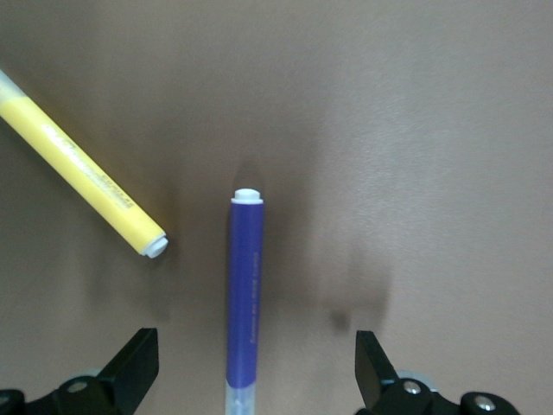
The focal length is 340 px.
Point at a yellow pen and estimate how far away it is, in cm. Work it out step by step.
Location: (133, 224)
Opposite edges: (64, 178), (86, 155)
Size in the image = √((86 − 64)² + (178 − 155)²) = 32 px
True size ≈ 1.5 cm
Distance from the camera = focal length × true size / size in the image = 340 × 1.5 / 32 = 15.9 cm
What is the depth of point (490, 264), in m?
0.16
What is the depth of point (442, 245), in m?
0.16
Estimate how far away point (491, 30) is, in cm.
14.6
